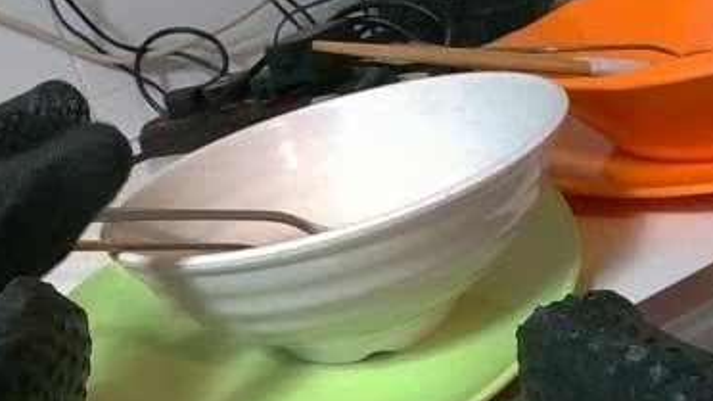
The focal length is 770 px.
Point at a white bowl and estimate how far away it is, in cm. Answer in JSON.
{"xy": [422, 171], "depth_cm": 30.3}
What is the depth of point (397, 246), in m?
0.203
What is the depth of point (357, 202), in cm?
31.9
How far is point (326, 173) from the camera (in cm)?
32.5
